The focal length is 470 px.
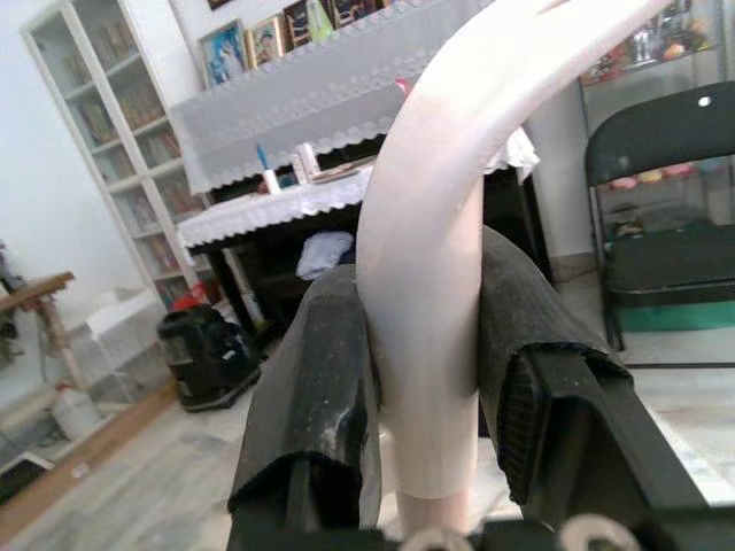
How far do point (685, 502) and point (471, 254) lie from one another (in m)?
0.052

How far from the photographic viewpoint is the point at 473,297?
7.3cm

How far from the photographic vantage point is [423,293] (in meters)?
0.069

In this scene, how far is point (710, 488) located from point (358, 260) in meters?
1.147

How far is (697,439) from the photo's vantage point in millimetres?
994

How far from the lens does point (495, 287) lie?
0.076 meters

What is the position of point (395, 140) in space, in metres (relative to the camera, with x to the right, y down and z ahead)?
(0.004, -0.019, 0.067)

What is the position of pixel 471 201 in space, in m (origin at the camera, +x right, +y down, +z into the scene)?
(0.015, -0.010, 0.068)

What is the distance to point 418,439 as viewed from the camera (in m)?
0.088

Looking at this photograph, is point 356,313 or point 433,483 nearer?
point 356,313

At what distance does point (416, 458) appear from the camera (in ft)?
0.300

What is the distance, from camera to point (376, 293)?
73 mm

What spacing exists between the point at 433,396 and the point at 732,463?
1.178 meters

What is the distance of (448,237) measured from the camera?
6.6 cm

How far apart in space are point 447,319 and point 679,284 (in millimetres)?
1039

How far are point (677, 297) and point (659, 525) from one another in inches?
40.32

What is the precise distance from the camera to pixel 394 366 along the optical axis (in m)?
0.080

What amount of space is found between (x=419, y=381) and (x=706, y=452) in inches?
46.66

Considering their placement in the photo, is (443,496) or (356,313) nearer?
(356,313)

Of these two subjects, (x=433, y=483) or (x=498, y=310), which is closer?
(x=498, y=310)

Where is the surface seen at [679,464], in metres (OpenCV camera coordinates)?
(0.055, 0.034, 0.081)
